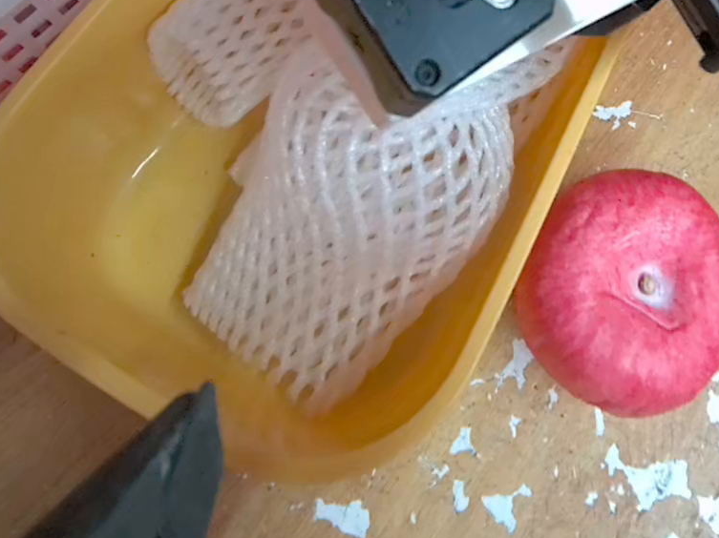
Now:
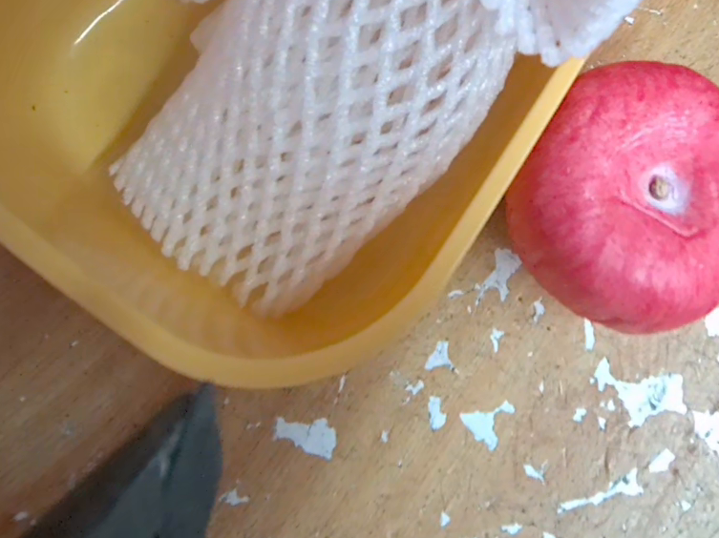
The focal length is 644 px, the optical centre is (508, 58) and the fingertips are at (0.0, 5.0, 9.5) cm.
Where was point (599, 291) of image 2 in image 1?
[590, 376]
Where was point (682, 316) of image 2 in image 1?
[665, 401]
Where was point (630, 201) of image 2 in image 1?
[620, 295]
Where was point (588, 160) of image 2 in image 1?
[584, 258]
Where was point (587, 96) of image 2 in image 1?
[585, 200]
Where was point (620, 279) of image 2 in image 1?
[608, 365]
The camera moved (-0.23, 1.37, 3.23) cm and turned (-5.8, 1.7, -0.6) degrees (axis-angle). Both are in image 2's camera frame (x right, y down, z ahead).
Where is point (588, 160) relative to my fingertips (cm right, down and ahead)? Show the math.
Match in image 1: (584, 258)
Lens distortion: small, but non-square pixels can throw off triangulation
Estimated depth ≈ 16.6 cm
Right of the camera = (x − centre x) × depth / focal length = (588 − 508) × 16.6 / 644 = 2.1 cm
Down from the camera = (y − centre y) × depth / focal length = (160 − 58) × 16.6 / 644 = 2.6 cm
Offset = (right, down, depth) − fingertips = (2.1, 2.6, 16.6) − (0.0, 5.0, 9.5) = (2.1, -2.4, 7.1) cm
Between the fingers? no
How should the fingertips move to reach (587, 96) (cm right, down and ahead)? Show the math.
Match in image 1: (585, 200)
Lens distortion: small, but non-square pixels can throw off triangulation
Estimated depth ≈ 17.6 cm
Right of the camera = (x − centre x) × depth / focal length = (587 − 508) × 17.6 / 644 = 2.2 cm
Down from the camera = (y − centre y) × depth / focal length = (96 − 58) × 17.6 / 644 = 1.0 cm
Offset = (right, down, depth) − fingertips = (2.2, 1.0, 17.6) − (0.0, 5.0, 9.5) = (2.2, -4.0, 8.1) cm
Between the fingers? no
